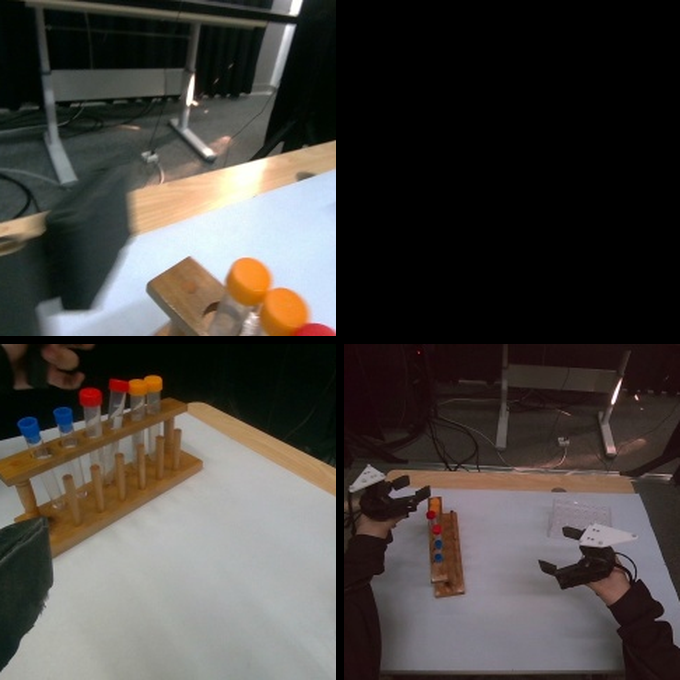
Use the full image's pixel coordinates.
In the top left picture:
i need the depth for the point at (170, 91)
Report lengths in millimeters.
Its depth is about 1843 millimeters.
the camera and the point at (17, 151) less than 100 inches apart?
yes
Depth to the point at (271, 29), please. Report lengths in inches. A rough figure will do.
The depth is 99 inches.
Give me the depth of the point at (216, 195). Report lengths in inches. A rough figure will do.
I'd estimate 17 inches.
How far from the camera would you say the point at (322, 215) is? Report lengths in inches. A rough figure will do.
About 15 inches from the camera.
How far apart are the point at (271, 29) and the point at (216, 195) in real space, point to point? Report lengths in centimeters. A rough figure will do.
About 256 centimeters.
